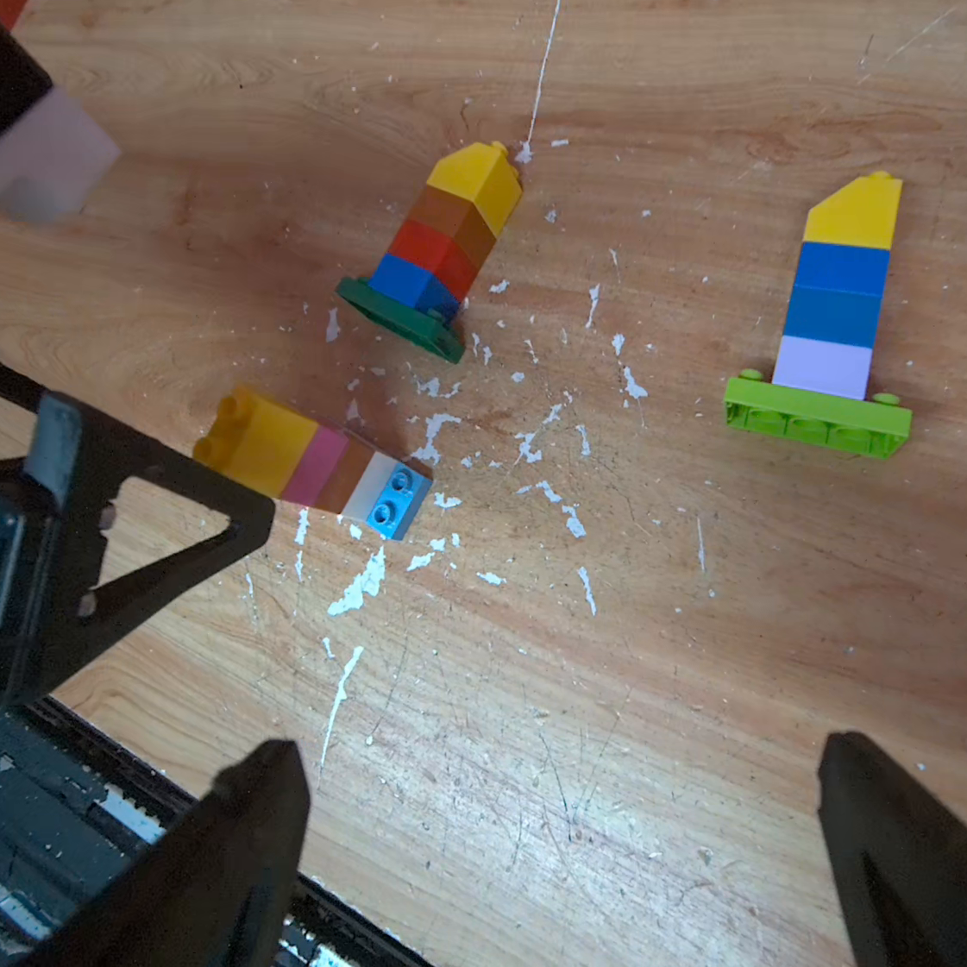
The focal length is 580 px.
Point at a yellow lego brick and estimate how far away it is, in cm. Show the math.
Position in the image: (851, 221)
Endpoints: (848, 245), (856, 179)
Size in pixels = sqrt((856 - 848)^2 + (245 - 179)^2) = 66 px
Physical size: about 2.7 cm
Distance = focal length * physical size / size in pixels = 580 * 2.7 / 66 = 23.7 cm
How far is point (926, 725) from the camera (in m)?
0.205
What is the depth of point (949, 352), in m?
0.236
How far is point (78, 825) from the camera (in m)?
0.293
